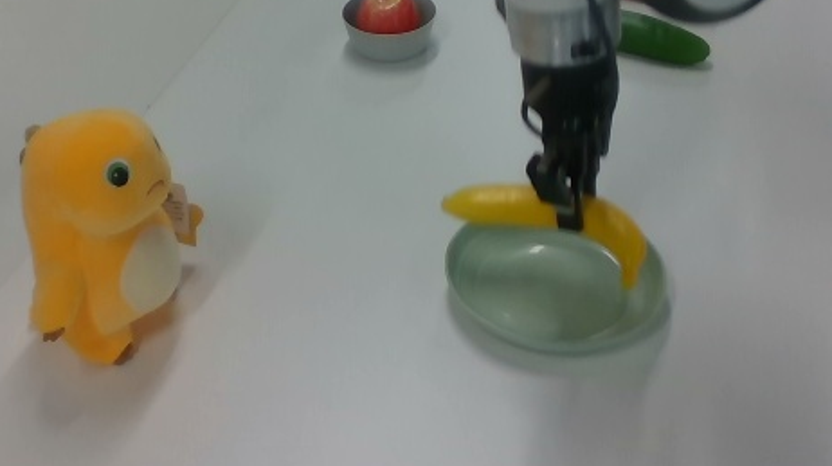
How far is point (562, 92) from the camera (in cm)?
88.6
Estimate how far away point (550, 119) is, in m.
0.91
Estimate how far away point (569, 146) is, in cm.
91.9
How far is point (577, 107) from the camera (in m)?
0.89
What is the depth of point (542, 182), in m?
0.92
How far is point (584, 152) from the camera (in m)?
0.93
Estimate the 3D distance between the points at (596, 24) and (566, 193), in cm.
15.5
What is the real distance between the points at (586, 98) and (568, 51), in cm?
5.1
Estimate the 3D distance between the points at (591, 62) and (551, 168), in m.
0.09
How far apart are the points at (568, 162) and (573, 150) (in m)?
0.03
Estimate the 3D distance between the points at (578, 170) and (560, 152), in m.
0.03
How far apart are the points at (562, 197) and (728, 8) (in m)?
0.24
